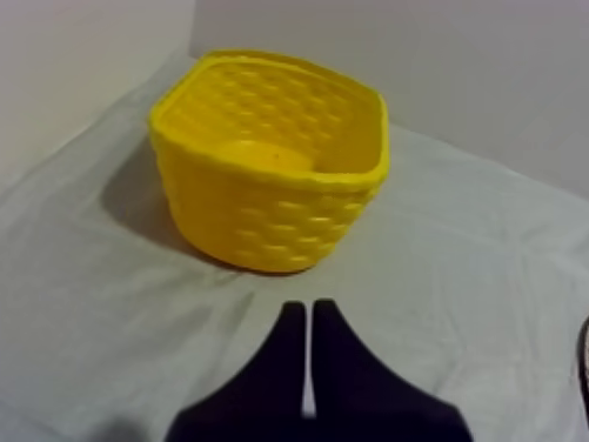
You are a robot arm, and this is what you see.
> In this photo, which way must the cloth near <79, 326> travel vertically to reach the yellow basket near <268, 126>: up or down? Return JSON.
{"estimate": "up"}
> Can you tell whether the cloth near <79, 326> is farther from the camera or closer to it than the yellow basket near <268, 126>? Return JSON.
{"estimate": "closer"}
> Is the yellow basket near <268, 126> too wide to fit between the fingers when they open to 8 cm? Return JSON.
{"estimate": true}
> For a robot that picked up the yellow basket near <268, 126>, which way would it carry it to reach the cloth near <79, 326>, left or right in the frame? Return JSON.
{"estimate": "left"}
